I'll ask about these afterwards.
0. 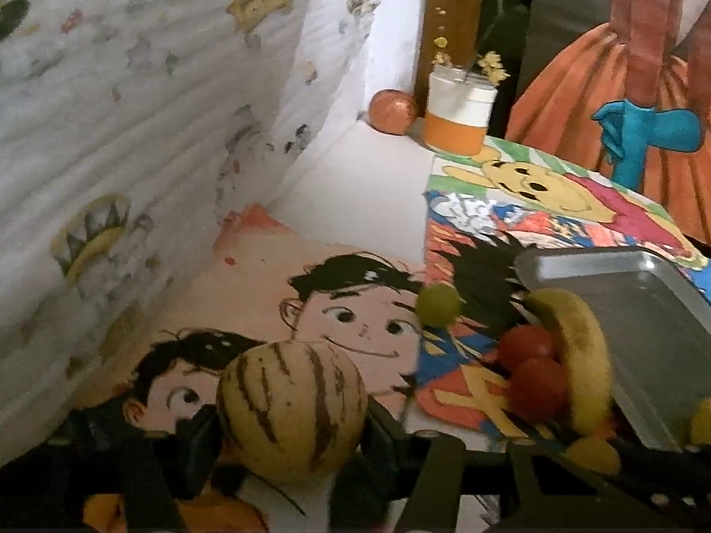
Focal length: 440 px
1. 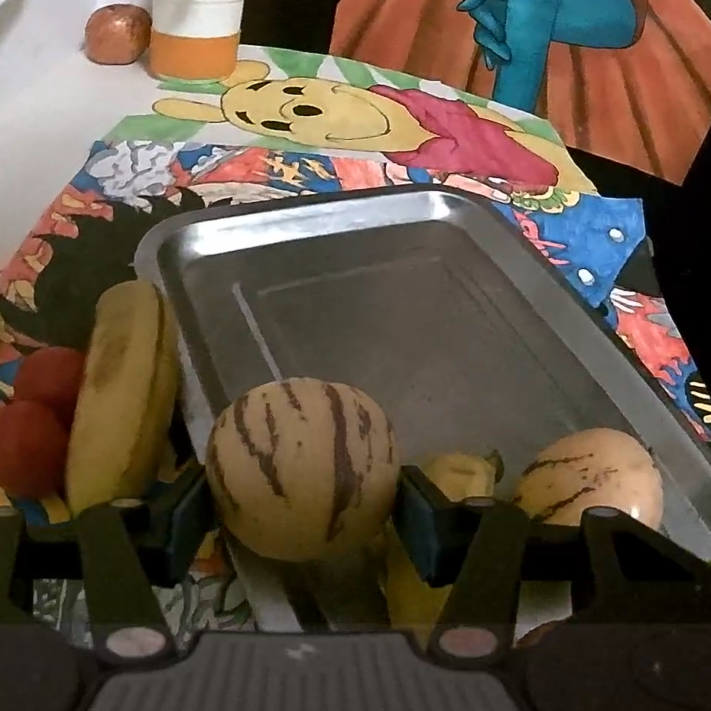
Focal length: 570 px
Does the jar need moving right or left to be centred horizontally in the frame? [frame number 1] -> right
